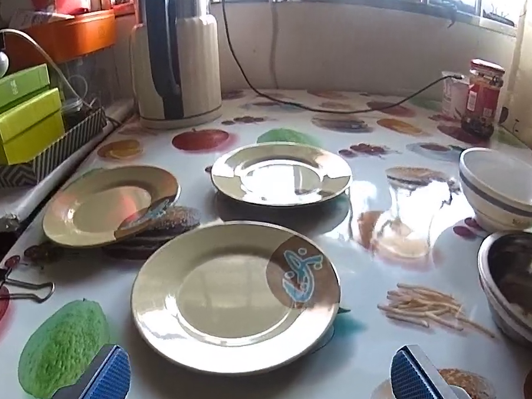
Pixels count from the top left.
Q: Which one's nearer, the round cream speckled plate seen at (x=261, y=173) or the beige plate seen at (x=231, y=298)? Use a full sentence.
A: Of the round cream speckled plate seen at (x=261, y=173) and the beige plate seen at (x=231, y=298), nearest the camera position is the beige plate.
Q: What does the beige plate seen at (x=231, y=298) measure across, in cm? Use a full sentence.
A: Edge to edge, the beige plate seen at (x=231, y=298) spans 14.6 cm.
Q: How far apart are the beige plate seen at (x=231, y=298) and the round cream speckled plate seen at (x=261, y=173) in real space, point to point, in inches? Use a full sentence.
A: The actual distance between the beige plate seen at (x=231, y=298) and the round cream speckled plate seen at (x=261, y=173) is close to 7.1 in.
